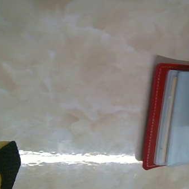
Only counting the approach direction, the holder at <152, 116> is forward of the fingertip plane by 3.9 inches.
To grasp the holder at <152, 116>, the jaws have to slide right.
